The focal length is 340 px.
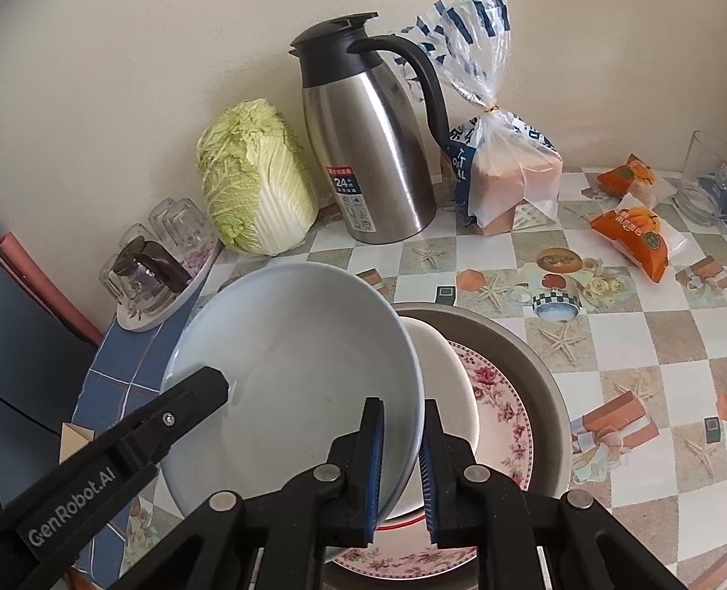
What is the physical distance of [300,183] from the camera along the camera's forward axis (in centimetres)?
40.9

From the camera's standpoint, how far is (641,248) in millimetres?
263

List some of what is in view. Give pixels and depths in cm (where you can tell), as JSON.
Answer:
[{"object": "floral plate", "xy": [503, 404], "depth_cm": 21.3}, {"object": "glass mug", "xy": [710, 185]}, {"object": "pale blue-grey bowl", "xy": [300, 371], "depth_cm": 15.4}, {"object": "white bowl", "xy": [446, 377], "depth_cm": 15.9}, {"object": "steel basin", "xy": [525, 355], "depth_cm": 22.0}]

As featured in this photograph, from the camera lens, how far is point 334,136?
0.33 metres

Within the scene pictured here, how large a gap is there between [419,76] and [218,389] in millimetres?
297

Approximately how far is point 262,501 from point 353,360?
7.9 centimetres

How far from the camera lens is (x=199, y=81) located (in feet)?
1.33

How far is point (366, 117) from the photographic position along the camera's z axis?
12.37 inches

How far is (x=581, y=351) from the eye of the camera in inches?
10.09

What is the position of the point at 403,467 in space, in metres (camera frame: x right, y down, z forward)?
(0.012, 0.055, 0.097)

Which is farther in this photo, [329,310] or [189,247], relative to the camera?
[189,247]

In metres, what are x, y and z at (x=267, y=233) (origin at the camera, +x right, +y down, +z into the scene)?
(-0.124, -0.079, 0.417)

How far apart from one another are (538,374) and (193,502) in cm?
22.0

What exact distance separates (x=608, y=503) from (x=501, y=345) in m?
0.16

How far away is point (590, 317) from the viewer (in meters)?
0.27

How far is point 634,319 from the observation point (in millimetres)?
252

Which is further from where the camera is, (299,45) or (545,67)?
(545,67)

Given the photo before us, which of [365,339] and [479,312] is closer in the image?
[365,339]
